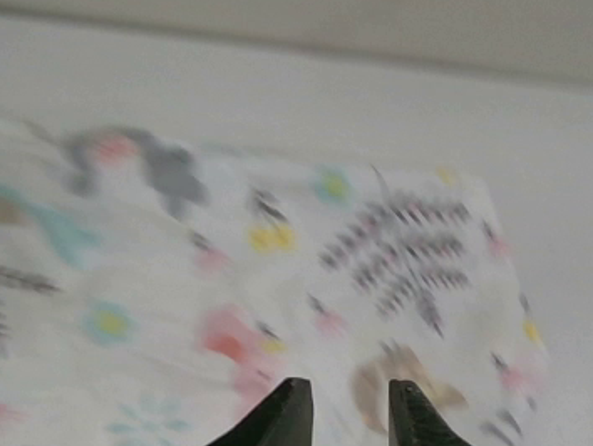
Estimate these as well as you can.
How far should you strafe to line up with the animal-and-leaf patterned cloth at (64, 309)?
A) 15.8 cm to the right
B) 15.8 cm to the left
B) 15.8 cm to the left

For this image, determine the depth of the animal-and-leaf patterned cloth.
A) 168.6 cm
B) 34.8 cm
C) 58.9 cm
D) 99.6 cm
B) 34.8 cm

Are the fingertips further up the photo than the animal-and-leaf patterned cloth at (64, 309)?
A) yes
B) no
B) no

